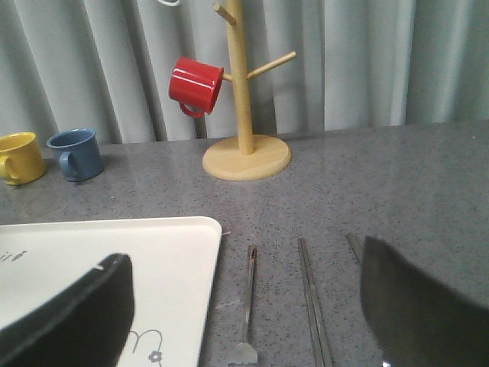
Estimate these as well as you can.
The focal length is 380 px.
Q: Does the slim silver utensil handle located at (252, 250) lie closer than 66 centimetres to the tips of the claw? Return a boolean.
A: True
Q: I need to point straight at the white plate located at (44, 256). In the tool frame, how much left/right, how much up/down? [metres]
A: Left by 0.241 metres / down by 0.180 metres.
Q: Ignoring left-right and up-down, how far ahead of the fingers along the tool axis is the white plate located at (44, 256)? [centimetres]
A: 29.1 centimetres.
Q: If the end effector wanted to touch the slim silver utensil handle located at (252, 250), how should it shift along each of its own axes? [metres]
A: Right by 0.007 metres / down by 0.160 metres / forward by 0.273 metres.
